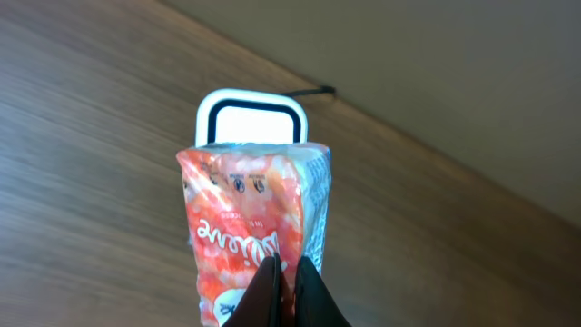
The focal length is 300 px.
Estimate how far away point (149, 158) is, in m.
0.272
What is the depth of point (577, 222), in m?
0.469
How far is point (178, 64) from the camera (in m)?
0.307
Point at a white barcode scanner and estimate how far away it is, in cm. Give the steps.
Location: (245, 116)
Edge pixels: (197, 118), (305, 114)
Span in pixels = √((305 − 197)² + (118 − 114)²) = 108 px
Real span ≈ 8.6 cm
Depth = focal length × real span / span in pixels = 300 × 8.6 / 108 = 23.9 cm
